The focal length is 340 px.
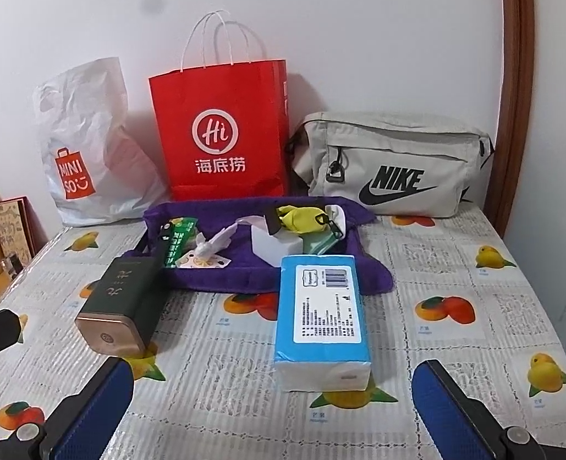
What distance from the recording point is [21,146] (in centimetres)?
72.4

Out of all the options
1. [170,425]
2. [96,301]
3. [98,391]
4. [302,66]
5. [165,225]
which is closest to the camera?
[98,391]

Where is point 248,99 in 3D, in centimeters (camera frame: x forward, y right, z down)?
(54.7, -5.6, -22.4)

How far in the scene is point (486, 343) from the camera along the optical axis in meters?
0.342

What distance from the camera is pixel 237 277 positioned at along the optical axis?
43.1 cm

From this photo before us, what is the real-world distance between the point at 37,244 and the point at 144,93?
0.633m

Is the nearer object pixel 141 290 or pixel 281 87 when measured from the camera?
pixel 141 290

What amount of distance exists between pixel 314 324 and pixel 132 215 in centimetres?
46.7

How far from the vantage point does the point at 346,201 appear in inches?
22.87

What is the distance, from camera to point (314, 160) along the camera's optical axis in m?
0.614

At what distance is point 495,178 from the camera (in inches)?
26.84

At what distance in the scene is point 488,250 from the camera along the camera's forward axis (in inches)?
19.87

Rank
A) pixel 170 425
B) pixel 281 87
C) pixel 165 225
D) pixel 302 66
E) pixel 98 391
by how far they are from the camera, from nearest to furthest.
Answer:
pixel 98 391 < pixel 170 425 < pixel 165 225 < pixel 281 87 < pixel 302 66

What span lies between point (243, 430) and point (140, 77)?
698 mm

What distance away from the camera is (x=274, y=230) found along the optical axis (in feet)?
1.465

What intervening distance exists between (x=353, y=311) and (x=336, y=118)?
0.364 meters

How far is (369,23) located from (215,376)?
66.5cm

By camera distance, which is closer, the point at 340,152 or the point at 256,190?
the point at 340,152

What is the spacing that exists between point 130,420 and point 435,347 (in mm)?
346

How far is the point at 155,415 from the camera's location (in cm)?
28.7

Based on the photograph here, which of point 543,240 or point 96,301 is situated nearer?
point 96,301

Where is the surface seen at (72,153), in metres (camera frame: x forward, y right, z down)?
(0.523, -0.381, -0.149)

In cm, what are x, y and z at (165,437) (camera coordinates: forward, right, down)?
(26.8, -11.4, 19.7)
